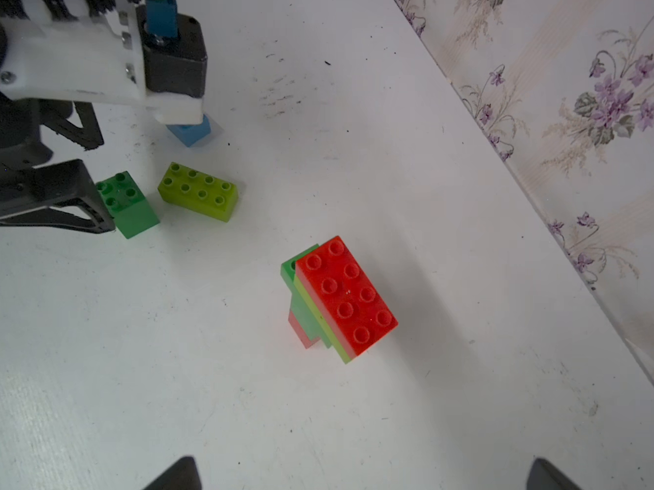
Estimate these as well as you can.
Suppose the red lego brick at <359, 319> stays put and the small blue brick at <189, 134> is blown away from it. Would the small blue brick at <189, 134> drift to the right in the photo? -> No.
Would the NumPy slice img[:, img.shape[1] // 2:] include the small blue brick at <189, 134>? -> No.
After turning the image 90 degrees counterclockwise, is the lime brick at <189, 187> above or below the red lego brick at <359, 319>? -> Below.
Which of the lime brick at <189, 187> or the red lego brick at <359, 319> would a ball rolled straight from the camera at constant speed take longer to hit, if aimed at each in turn? -> The lime brick.
After mirroring the image top-to-bottom, which would appear higher, the small blue brick at <189, 134> or the red lego brick at <359, 319>? -> The red lego brick.
If the true camera distance of the lime brick at <189, 187> were mistakenly recorded as the distance of the red lego brick at <359, 319>, would the recorded value for the red lego brick at <359, 319> be too low or too high? -> Too high.
